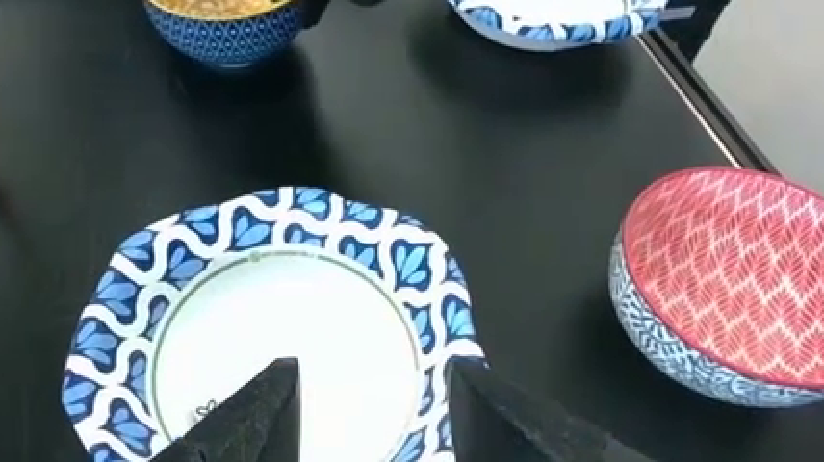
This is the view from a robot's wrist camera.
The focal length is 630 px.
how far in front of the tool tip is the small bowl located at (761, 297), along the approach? Roughly 202 mm.
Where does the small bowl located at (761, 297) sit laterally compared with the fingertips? Right by 218 mm.
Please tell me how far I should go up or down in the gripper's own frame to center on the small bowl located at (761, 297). Down by 65 mm.
